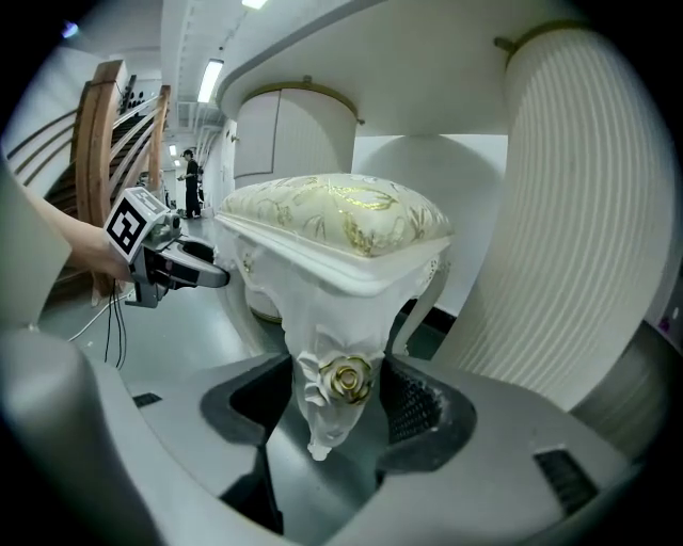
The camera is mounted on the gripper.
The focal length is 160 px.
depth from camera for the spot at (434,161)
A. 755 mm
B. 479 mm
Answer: B
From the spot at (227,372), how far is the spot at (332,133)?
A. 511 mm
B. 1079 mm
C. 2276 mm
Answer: A
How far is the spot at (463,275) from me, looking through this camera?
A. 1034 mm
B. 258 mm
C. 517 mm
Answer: C
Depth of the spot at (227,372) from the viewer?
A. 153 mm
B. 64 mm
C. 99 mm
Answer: B
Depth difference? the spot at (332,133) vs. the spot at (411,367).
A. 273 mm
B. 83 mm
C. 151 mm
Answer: A
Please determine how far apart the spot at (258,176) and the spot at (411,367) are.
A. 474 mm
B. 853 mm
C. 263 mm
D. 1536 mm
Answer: A
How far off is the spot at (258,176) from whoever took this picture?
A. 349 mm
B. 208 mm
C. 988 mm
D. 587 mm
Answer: A
